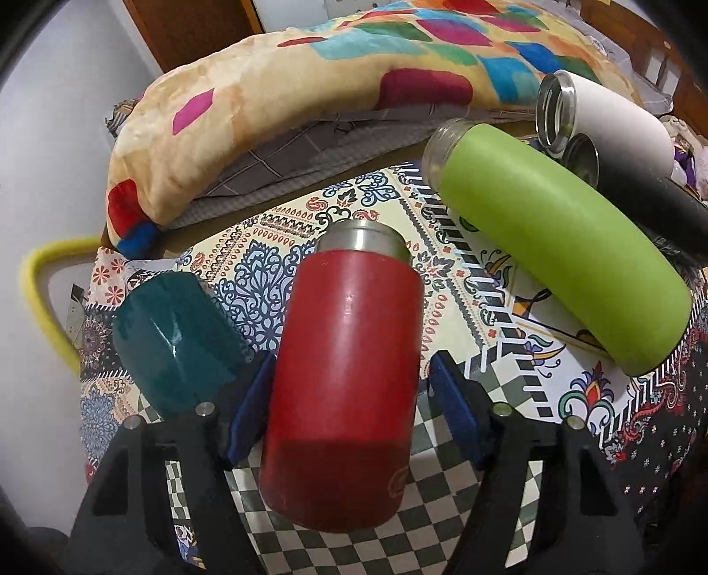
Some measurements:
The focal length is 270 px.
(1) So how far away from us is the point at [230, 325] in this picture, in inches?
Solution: 5.2 inches.
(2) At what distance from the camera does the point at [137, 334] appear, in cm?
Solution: Roughly 9.7 centimeters.
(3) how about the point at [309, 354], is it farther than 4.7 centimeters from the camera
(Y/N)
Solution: Y
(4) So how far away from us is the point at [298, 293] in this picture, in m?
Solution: I'd estimate 0.105 meters.
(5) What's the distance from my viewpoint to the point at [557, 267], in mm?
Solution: Somewhere near 105 millimeters.
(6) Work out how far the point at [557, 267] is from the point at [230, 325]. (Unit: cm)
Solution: Just about 16.8 centimeters.
